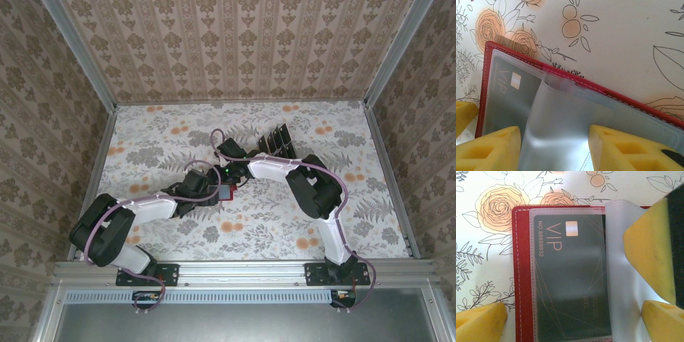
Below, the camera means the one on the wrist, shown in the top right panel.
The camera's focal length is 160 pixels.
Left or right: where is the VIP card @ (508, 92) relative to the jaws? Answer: left
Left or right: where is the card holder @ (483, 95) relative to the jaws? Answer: left
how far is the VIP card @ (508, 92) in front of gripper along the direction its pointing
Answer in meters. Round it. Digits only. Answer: 0.04
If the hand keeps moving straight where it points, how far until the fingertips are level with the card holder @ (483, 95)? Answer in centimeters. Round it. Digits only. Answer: 6
